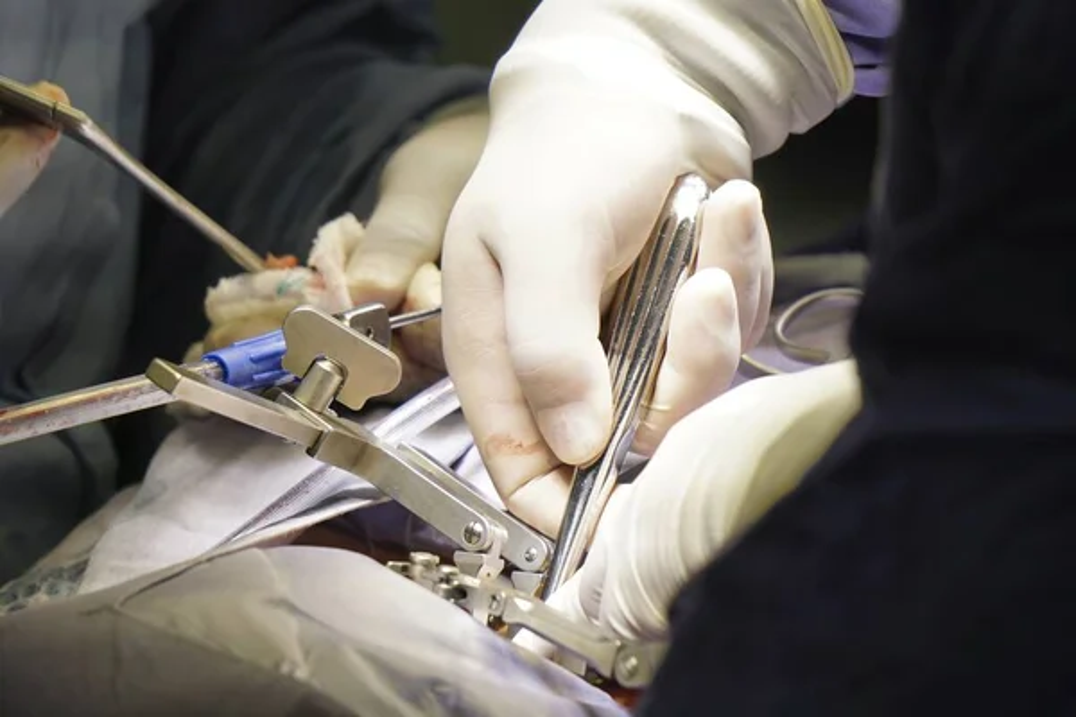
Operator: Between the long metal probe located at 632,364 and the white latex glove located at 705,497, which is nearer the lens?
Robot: The white latex glove
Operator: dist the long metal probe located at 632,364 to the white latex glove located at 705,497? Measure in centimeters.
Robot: About 13 centimetres
